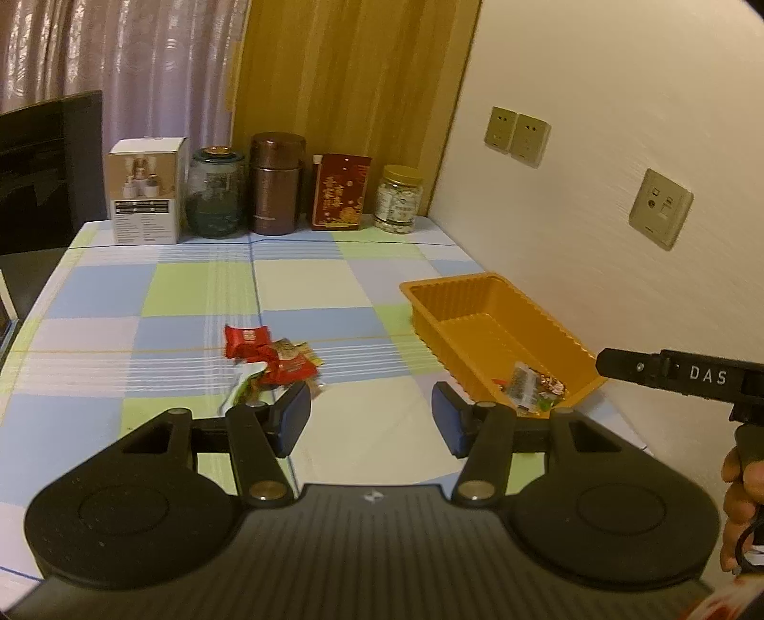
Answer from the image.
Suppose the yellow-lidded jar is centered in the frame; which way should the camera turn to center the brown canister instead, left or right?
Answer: Left.
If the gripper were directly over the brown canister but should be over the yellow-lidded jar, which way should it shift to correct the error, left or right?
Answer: Right.
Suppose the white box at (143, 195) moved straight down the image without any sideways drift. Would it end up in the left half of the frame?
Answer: Yes.
